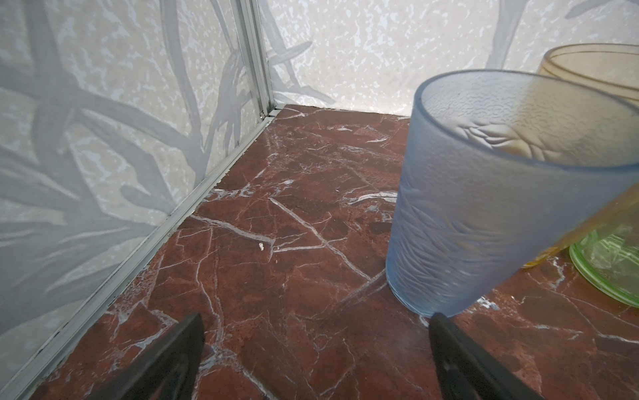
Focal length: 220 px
1. In top-left-origin pixel coordinates, would checking whether the y of the marble near x=271, y=261 exceeds the y of the tall frosted blue-grey tumbler near x=522, y=147 return true?
A. no
B. yes
B.
2. Subtracting the camera distance of the marble near x=271, y=261 from that of the tall frosted blue-grey tumbler near x=522, y=147, is the result positive or negative?
A. negative
B. positive
A.
3. Suppose the picture is rotated 270 degrees counterclockwise. Is the tall frosted blue-grey tumbler near x=522, y=147 then in the top or bottom half?
A. top
B. bottom
B.
4. If the tall frosted blue-grey tumbler near x=522, y=147 got shoved away from the marble near x=271, y=261, would it move to the right from the camera's view?
A. no
B. yes
B.
